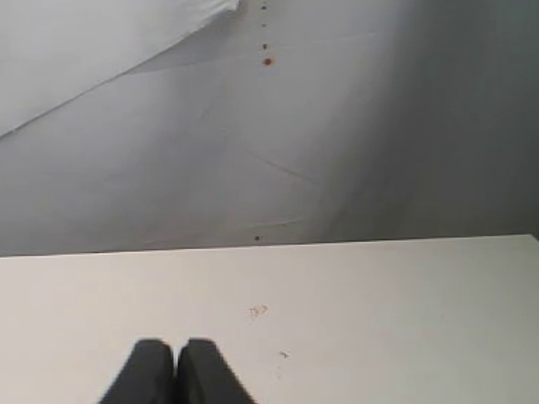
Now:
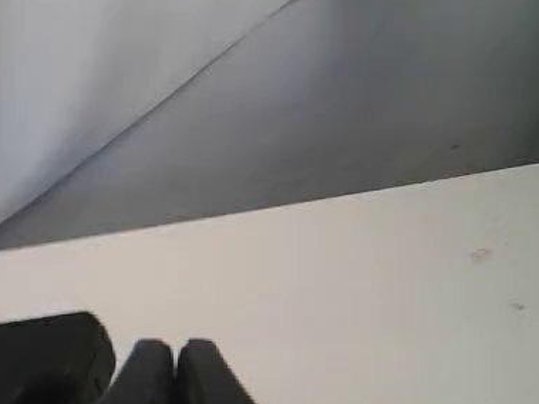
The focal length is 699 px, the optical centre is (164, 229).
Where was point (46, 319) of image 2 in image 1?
out of view
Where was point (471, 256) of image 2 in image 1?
[255, 314]
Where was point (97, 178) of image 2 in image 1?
out of view
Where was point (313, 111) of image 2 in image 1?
[135, 183]
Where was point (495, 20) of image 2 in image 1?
[304, 127]
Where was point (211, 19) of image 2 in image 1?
[47, 72]
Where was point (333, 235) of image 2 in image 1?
[130, 283]
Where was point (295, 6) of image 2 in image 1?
[129, 77]
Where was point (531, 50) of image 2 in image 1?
[331, 160]
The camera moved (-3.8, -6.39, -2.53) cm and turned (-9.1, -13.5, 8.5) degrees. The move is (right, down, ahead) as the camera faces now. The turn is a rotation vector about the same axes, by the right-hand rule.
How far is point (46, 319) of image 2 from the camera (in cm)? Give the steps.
Same point in image 1: out of view, so can't triangulate
Depth: about 57.6 cm
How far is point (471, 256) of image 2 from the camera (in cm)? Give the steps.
Same point in image 1: (255, 314)
Lens distortion: small
With the camera's turn undone = (255, 314) rotated by (9.1, 13.5, -8.5) degrees = (434, 176)
Disparity in y = 176 - 256 = -80 px
Pixels from centre = 176 - 229 = -53 px
Depth = (focal length * move down - pixels from centre * move ahead) / disparity = (699 * (-6.39) - (-53) * (-2.53)) / (-80) = (-4466.61 - 134.09) / (-80) = -4600.7 / (-80) = 57.5 cm
